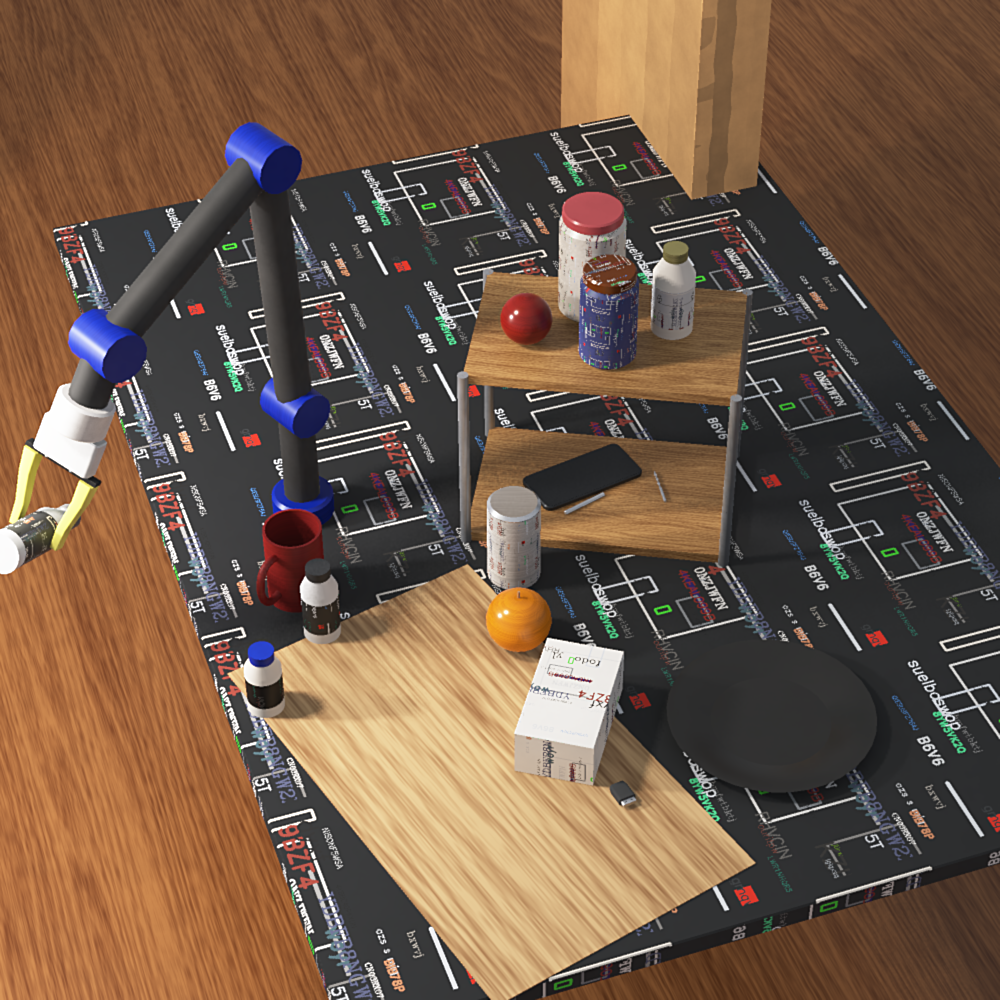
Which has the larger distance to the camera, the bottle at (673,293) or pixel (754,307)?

Pixel (754,307)

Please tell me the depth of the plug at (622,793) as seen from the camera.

Roughly 9 feet

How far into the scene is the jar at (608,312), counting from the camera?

Roughly 9 feet

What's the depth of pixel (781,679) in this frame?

Roughly 9 feet

